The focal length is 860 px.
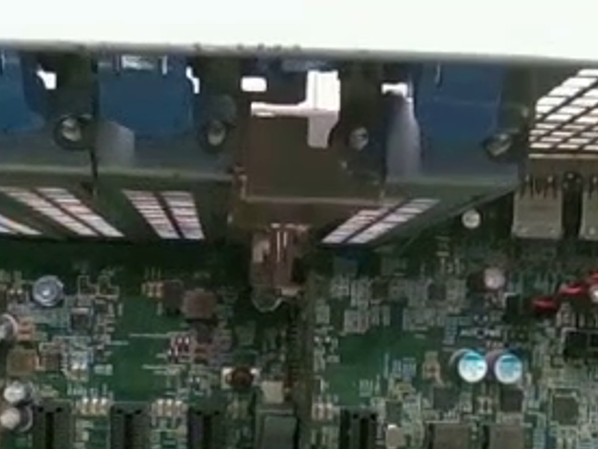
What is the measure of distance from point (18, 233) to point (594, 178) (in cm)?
14.5

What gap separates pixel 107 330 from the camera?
22.5 cm

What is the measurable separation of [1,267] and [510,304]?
13.8 cm

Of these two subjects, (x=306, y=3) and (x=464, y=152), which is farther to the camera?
(x=464, y=152)

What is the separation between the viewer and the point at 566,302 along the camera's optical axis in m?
0.234

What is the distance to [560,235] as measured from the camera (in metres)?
0.223

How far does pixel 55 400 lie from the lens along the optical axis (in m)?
0.220

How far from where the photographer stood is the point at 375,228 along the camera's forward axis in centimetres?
18.6

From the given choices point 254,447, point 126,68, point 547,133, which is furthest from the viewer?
point 254,447

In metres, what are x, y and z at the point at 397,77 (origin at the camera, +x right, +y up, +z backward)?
(0.014, 0.020, -0.123)

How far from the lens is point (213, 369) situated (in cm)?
22.6

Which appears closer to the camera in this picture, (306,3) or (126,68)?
(306,3)

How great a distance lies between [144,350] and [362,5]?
0.517 feet

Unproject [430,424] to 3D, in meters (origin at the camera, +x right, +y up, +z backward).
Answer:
(0.035, -0.054, -0.227)

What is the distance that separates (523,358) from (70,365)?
123 millimetres

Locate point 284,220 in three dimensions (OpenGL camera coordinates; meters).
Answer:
(-0.003, 0.000, -0.150)

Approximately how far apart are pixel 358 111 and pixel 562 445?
5.73 inches

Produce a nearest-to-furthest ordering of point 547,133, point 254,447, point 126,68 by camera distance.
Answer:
1. point 126,68
2. point 547,133
3. point 254,447

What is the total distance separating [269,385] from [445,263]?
0.058m

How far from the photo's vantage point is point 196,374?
0.226 meters

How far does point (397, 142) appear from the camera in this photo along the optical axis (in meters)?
0.126

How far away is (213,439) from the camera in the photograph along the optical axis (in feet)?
0.717

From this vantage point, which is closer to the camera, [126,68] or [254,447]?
[126,68]
